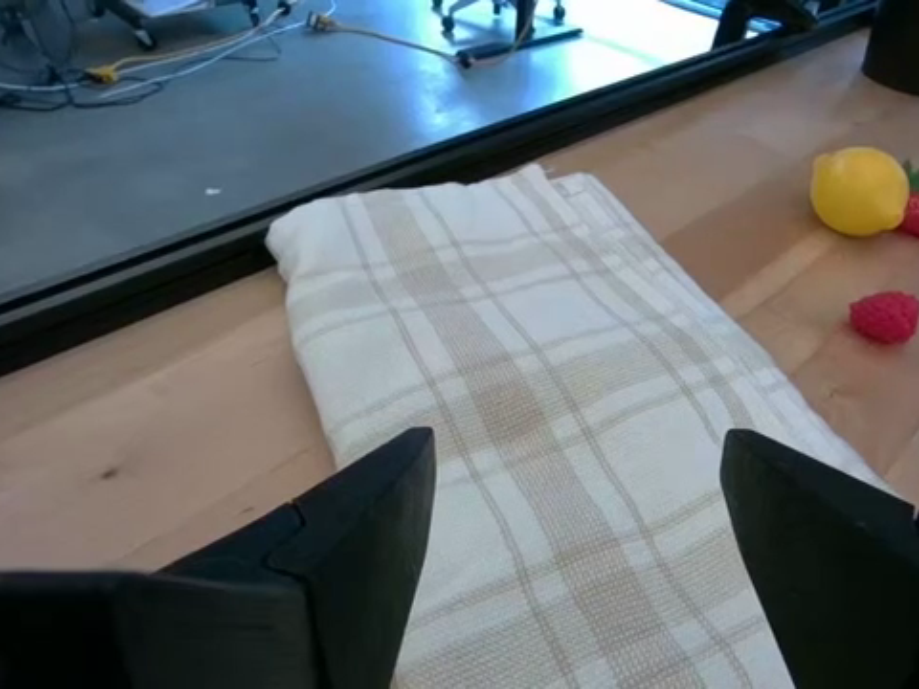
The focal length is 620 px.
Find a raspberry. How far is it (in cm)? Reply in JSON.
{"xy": [883, 312], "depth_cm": 27.3}
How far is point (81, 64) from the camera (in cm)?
235.6
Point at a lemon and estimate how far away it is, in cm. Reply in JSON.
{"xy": [858, 188], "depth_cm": 32.2}
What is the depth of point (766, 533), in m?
0.089
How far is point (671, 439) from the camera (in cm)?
21.4
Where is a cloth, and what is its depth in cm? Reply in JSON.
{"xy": [504, 324], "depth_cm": 24.7}
